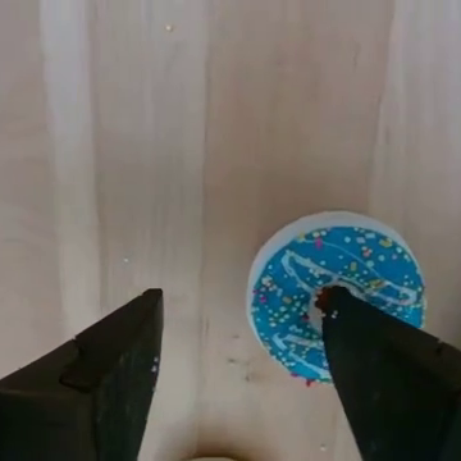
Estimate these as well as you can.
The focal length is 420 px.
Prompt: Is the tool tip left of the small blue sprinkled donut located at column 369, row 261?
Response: yes

